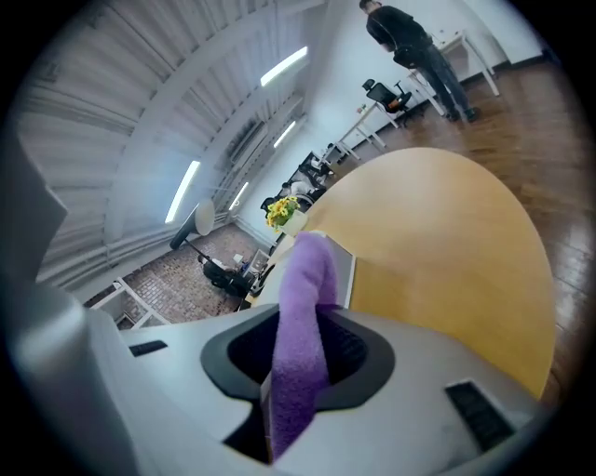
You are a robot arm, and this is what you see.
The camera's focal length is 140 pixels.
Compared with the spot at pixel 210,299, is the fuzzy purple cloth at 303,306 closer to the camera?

yes

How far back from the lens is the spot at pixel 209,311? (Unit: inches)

The camera is 89.7 in from the spot at pixel 209,311.

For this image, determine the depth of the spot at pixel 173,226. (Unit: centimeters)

272.7 cm from the camera.

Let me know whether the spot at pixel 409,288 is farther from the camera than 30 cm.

no

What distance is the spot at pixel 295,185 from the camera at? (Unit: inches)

Depth: 112.2 in.

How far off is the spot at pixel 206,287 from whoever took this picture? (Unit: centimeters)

The spot at pixel 206,287 sits about 269.2 cm away.

